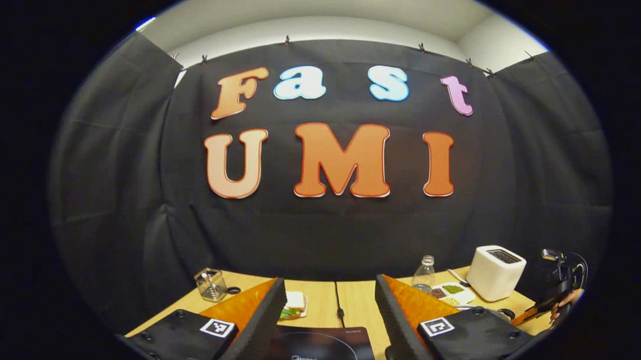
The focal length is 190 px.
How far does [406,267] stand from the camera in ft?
2.153

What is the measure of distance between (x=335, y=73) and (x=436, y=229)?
2.851 feet

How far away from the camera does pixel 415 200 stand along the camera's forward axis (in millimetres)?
673

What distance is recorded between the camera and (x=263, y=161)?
0.725 metres

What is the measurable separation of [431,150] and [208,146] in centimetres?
95.1

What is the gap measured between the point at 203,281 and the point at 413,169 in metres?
0.873

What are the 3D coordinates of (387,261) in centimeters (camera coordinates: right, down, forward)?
(27.6, 37.8, 68.2)

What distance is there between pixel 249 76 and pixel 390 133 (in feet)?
2.393

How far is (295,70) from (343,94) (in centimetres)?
27.3

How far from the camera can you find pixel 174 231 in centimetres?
67.6

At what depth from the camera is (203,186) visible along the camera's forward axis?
2.505 ft

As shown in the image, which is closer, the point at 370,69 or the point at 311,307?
the point at 311,307

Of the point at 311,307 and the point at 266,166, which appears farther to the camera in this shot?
the point at 266,166

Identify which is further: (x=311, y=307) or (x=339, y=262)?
(x=339, y=262)

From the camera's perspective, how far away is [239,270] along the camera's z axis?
764 mm

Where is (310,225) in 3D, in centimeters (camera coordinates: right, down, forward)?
(-4.2, 20.5, 73.0)

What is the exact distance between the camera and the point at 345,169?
2.272 feet

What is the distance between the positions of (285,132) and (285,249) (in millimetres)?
542

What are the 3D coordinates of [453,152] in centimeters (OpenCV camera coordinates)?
(54.9, -14.0, 64.0)

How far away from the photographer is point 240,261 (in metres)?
0.764

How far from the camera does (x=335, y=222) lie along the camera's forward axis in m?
0.720
